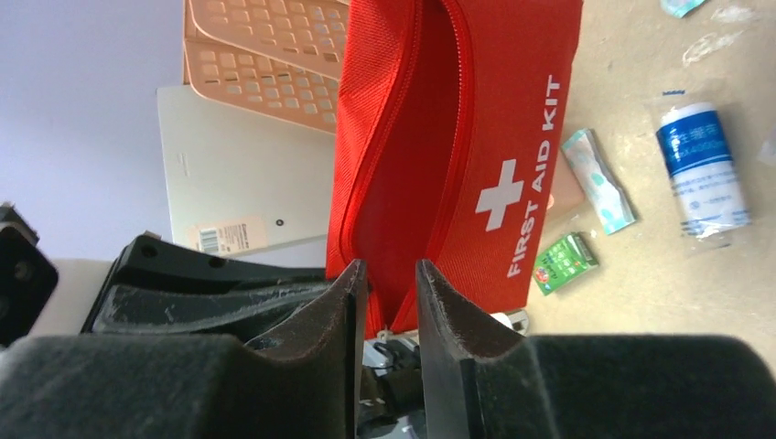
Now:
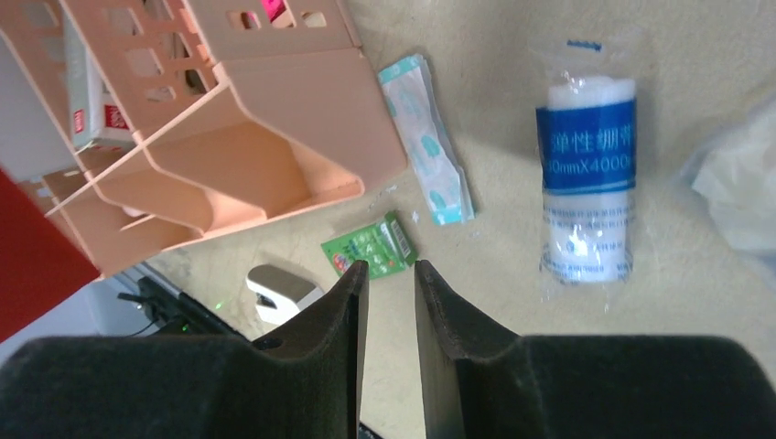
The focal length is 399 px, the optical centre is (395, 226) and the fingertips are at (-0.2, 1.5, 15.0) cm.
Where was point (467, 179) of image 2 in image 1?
[626, 195]
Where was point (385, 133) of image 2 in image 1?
[568, 179]
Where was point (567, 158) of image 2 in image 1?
[675, 150]
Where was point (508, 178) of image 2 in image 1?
[653, 189]
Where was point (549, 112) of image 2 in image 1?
[661, 129]
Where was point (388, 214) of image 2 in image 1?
[573, 232]
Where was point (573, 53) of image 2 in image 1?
[668, 97]
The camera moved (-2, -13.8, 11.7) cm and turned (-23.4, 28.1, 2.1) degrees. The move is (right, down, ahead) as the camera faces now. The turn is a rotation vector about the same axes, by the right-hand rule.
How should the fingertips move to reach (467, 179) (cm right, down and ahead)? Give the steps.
Same point in image 1: (626, 195)
Lens distortion: small
Without the rotation = (626, 195) rotated by (23.4, -28.1, -2.1) degrees = (415, 25)
Disparity in y = 25 − 179 = -154 px
Pixels from centre = 25 − 226 = -201 px
Depth = (focal length × move down − pixels from centre × move ahead) ÷ disparity = (399 × (-13.8) − (-201) × 11.7) ÷ (-154) = (-5506.2 − (-2351.7)) ÷ (-154) = -3154.5 ÷ (-154) = 20.5 cm
Right of the camera = (x − centre x) × depth ÷ focal length = (467 − 395) × 20.5 ÷ 399 = 3.7 cm
Down from the camera = (y − centre y) × depth ÷ focal length = (179 − 226) × 20.5 ÷ 399 = -2.4 cm
Offset = (right, down, depth) − fingertips = (3.7, -2.4, 20.5) − (-0.2, 1.5, 15.0) = (3.9, -3.9, 5.5) cm
Is that point where the fingertips would close? no
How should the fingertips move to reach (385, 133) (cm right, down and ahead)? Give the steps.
Same point in image 1: (568, 179)
Lens distortion: small
Without the rotation = (568, 179) rotated by (23.4, -28.1, -2.1) degrees = (364, 1)
Disparity in y = 1 − 133 = -132 px
Pixels from centre = 1 − 226 = -225 px
Depth = (focal length × move down − pixels from centre × move ahead) ÷ disparity = (399 × (-13.8) − (-225) × 11.7) ÷ (-132) = (-5506.2 − (-2632.5)) ÷ (-132) = -2873.7 ÷ (-132) = 21.8 cm
Right of the camera = (x − centre x) × depth ÷ focal length = (385 − 395) × 21.8 ÷ 399 = -0.5 cm
Down from the camera = (y − centre y) × depth ÷ focal length = (133 − 226) × 21.8 ÷ 399 = -5.1 cm
Offset = (right, down, depth) − fingertips = (-0.5, -5.1, 21.8) − (-0.2, 1.5, 15.0) = (-0.3, -6.6, 6.8) cm
Is that point where the fingertips would close? no
